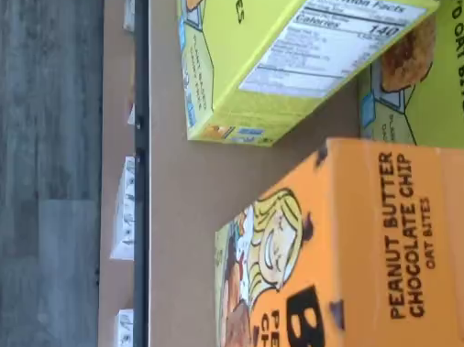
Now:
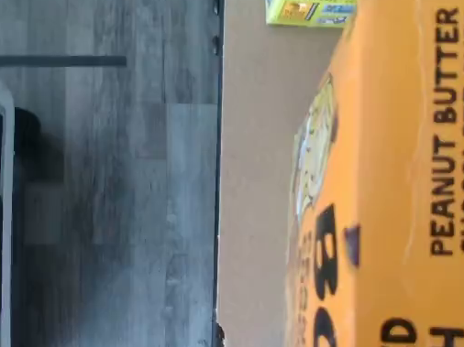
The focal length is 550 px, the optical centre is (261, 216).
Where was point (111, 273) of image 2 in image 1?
out of view
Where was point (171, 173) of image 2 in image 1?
[44, 270]
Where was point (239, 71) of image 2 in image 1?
[166, 178]
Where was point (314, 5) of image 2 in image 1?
[231, 128]
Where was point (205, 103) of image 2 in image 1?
[81, 199]
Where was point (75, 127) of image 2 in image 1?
out of view
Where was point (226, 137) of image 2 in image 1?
[155, 234]
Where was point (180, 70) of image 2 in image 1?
[54, 167]
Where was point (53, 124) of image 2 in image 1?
out of view
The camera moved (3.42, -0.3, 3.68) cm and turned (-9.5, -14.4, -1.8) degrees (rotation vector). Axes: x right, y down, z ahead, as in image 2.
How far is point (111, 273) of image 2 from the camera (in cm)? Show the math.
Match in image 1: out of view, so can't triangulate
Depth by eye ≈ 95.0 cm
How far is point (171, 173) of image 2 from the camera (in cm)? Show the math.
Match in image 1: (44, 270)
Lens distortion: small
Without the rotation = (44, 270) rotated by (9.5, 14.4, 1.8) degrees = (193, 173)
Shift in x = 193 - 171 = 22 px
Pixels from centre = 193 - 261 = -68 px
Depth = (focal length * move right - pixels from centre * move ahead) / shift = (550 * 3.42 - (-68) * 3.68) / 22 = (1881 - (-250.24)) / 22 = 2131.24 / 22 = 96.9 cm
